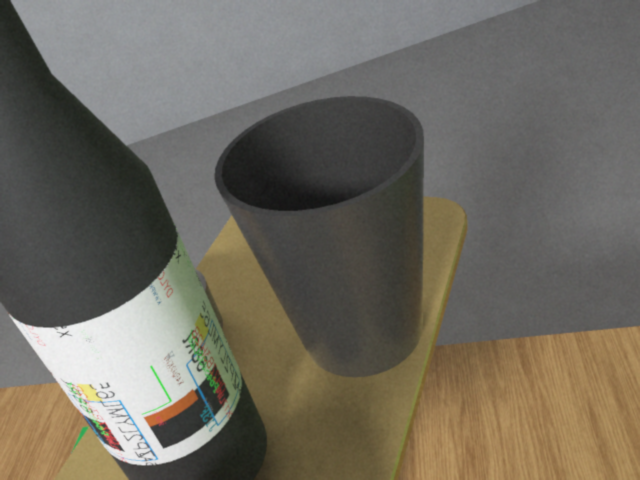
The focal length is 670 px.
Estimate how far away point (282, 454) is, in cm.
28.6
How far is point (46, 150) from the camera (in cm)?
18.0
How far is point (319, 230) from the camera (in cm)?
23.9
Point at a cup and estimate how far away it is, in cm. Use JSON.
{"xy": [343, 247], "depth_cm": 24.7}
